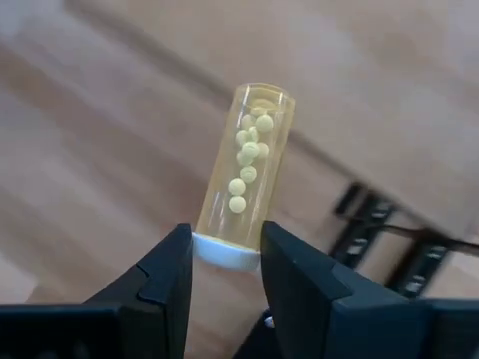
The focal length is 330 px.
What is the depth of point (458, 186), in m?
0.274
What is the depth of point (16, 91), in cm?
30.3
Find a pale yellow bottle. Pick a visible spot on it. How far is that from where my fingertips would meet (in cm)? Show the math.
Where the fingertips would meet: pixel (229, 235), depth ≈ 10.9 cm
Pale yellow bottle: pixel (262, 110), depth ≈ 12.3 cm
Forward = object depth - fingertip depth = 12.3 - 10.9 = 1.4 cm
Right of the fingertips ≈ 1.4 cm
Down from the fingertips ≈ -4.5 cm
Straight-line distance = sqrt(forward^2 + right^2 + down^2) = sqrt(1.4^2 + 1.4^2 + (-4.5)^2) = 4.9 cm
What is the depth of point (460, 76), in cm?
27.7
